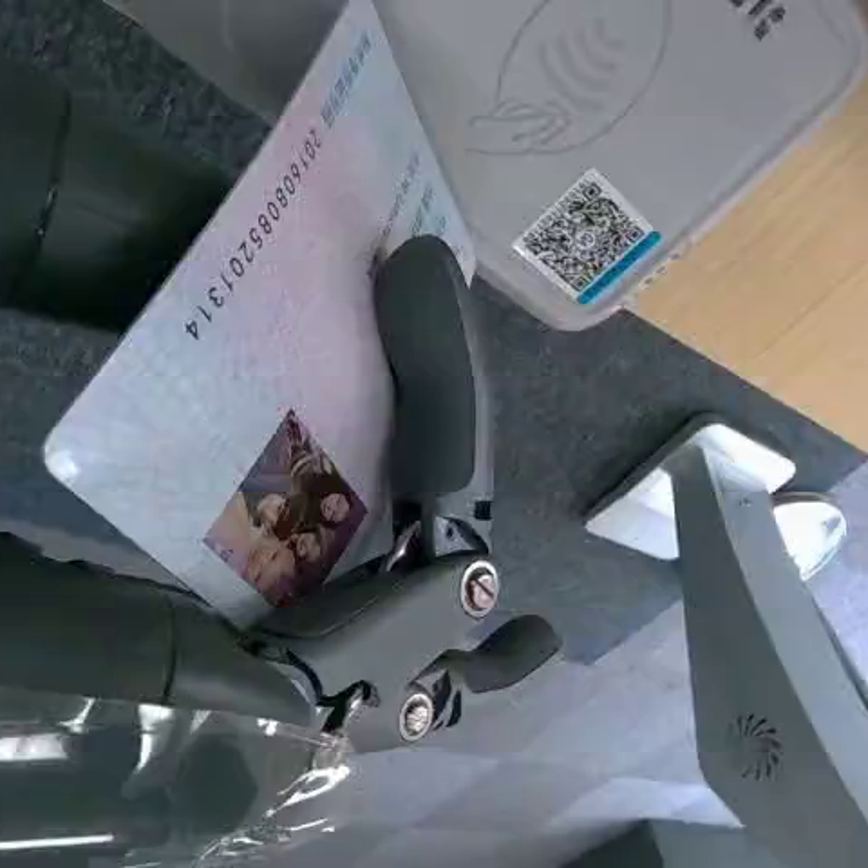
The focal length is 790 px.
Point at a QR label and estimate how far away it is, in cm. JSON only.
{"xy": [588, 239], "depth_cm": 16.4}
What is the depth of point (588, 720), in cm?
223.5
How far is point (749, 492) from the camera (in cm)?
143.5
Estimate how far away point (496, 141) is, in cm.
14.6
